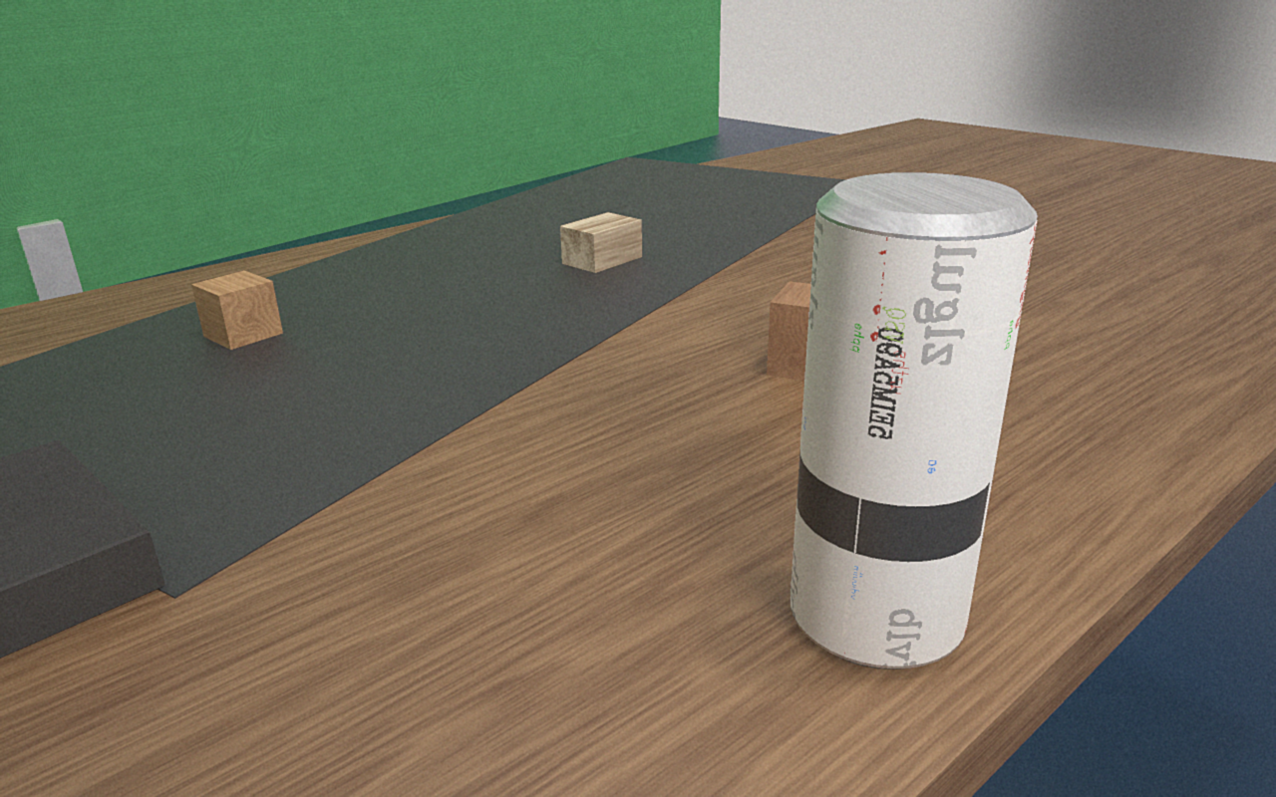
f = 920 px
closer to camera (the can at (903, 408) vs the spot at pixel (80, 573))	the can at (903, 408)
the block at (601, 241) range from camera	0.602 metres
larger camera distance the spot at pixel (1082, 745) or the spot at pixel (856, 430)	the spot at pixel (1082, 745)
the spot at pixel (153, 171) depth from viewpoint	3.236 metres
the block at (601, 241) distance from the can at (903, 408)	0.399 metres
